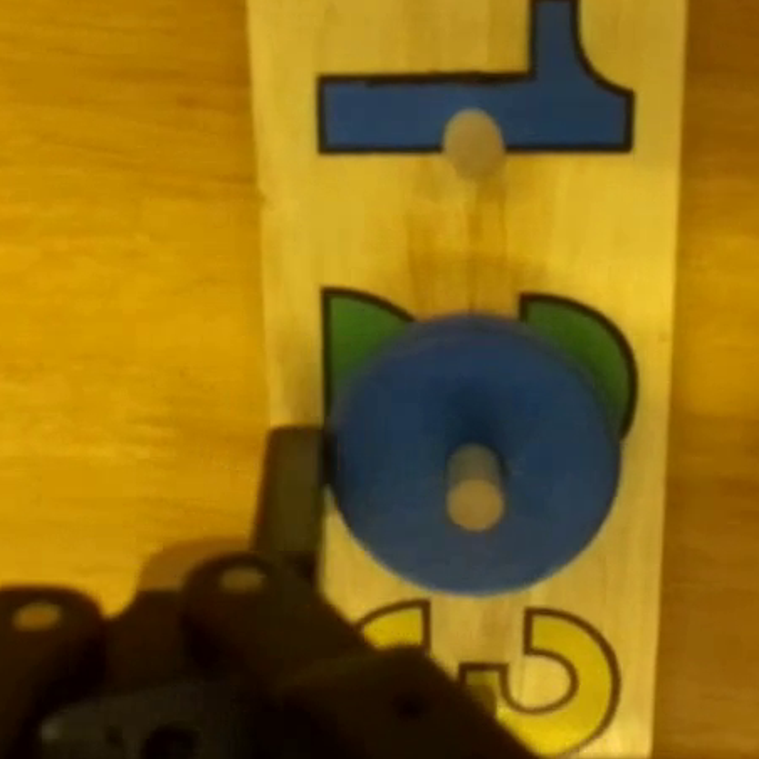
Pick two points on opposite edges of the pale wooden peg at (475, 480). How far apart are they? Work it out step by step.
True size ≈ 1.1 cm
Edge pixels: (475, 445), (475, 531)
Size in the image = 531 - 445 = 86 px
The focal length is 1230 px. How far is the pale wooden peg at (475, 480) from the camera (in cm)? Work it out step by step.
Distance from the camera = focal length · true size / size in the image = 1230 · 1.1 / 86 = 15.7 cm
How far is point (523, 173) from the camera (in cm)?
16.6
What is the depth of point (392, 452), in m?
0.160
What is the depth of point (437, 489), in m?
0.161
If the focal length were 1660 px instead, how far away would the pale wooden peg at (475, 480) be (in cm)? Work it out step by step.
Distance from the camera = focal length · true size / size in the image = 1660 · 1.1 / 86 = 21.2 cm
